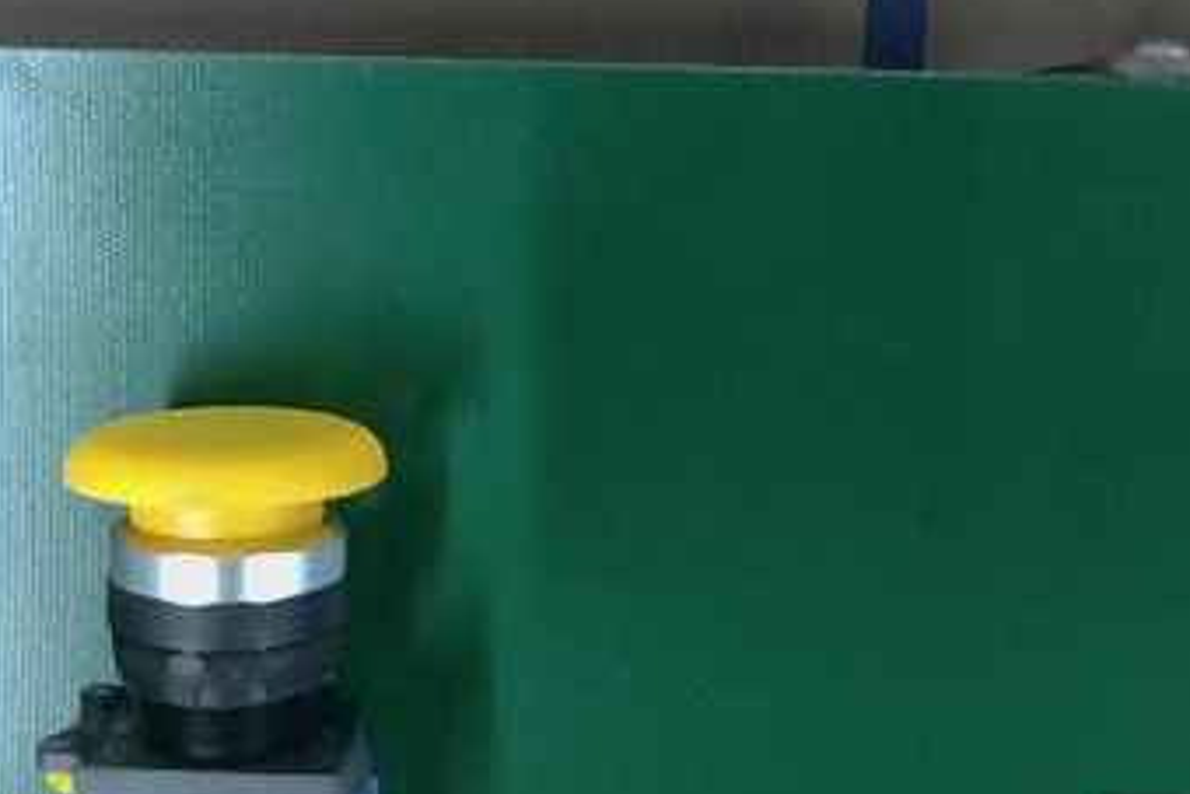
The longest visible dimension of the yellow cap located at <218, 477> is 0.04 m.
